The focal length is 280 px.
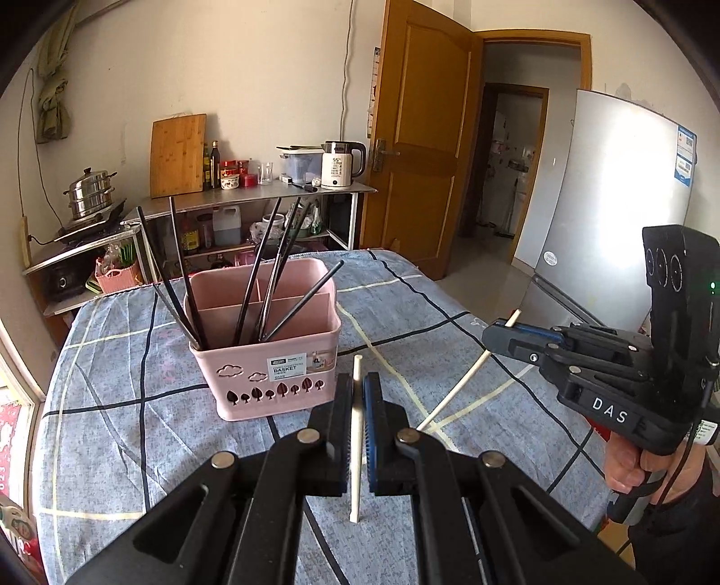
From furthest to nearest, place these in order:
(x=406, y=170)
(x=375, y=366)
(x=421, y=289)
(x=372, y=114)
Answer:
(x=406, y=170), (x=372, y=114), (x=421, y=289), (x=375, y=366)

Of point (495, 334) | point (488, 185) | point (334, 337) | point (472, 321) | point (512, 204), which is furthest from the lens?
point (512, 204)

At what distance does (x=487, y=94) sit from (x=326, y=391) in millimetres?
3490

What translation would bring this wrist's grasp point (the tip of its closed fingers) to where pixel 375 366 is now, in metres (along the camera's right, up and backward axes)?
(0.026, -0.042, -0.237)

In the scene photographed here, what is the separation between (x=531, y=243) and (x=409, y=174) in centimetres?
177.3

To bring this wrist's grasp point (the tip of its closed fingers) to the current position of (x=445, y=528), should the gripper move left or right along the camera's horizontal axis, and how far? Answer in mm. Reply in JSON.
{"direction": "right", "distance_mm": 20}

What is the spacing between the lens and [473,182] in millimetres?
2822

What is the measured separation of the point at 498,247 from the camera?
3085 mm

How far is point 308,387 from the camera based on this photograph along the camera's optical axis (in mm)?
298

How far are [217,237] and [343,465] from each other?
60.87 inches

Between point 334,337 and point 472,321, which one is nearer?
point 334,337

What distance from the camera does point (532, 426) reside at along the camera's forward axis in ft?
0.951

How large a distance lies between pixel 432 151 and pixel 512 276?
1594 mm

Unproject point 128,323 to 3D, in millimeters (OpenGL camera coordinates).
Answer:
(-409, -25, -373)

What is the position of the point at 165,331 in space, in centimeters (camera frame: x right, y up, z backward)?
(-30.9, -3.6, -37.2)

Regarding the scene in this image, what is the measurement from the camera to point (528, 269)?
2491 millimetres

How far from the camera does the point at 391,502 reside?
0.219 meters

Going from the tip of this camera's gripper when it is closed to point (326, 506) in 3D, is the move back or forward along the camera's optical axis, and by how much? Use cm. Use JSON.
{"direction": "forward", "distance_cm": 8.1}

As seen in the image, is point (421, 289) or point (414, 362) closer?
point (414, 362)

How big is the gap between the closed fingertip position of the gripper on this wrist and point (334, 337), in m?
0.134

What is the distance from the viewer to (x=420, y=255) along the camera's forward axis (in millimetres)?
1877

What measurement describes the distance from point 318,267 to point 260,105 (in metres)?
1.459

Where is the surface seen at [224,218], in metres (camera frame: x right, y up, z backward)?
(-0.704, 0.489, -1.310)

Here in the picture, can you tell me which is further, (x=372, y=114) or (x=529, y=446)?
(x=372, y=114)

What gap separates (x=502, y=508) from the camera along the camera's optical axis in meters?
0.046

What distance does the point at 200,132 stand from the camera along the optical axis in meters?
1.050

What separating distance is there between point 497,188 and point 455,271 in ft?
6.102
